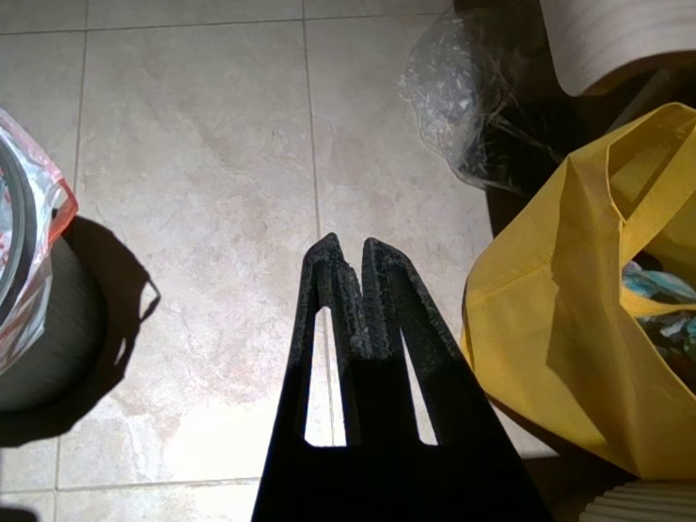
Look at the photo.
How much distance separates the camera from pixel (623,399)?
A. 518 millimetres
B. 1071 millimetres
A. 518 millimetres
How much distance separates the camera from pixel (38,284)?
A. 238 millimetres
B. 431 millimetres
B. 431 millimetres
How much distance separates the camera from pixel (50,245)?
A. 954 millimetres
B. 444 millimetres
B. 444 millimetres
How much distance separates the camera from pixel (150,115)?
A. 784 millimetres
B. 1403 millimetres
A. 784 millimetres
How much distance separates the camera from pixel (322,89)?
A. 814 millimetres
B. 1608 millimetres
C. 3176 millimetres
A. 814 millimetres
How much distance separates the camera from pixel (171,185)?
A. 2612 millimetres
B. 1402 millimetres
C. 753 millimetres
C. 753 millimetres
